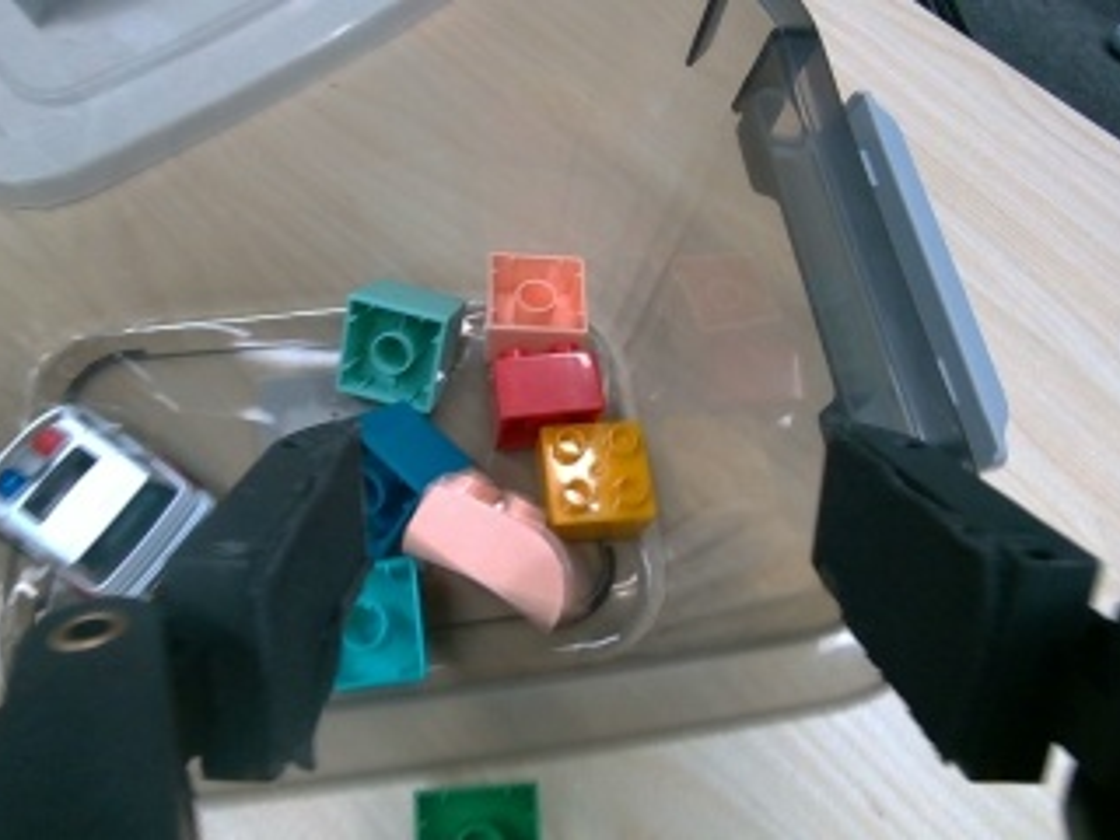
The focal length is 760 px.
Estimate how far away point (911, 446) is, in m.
0.09
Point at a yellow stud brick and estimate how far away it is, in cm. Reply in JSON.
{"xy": [596, 477], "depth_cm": 22.8}
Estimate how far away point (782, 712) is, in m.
0.11
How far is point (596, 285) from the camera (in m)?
0.28
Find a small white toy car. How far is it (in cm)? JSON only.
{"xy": [85, 495], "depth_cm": 19.3}
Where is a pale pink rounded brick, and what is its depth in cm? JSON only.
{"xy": [495, 551], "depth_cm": 20.1}
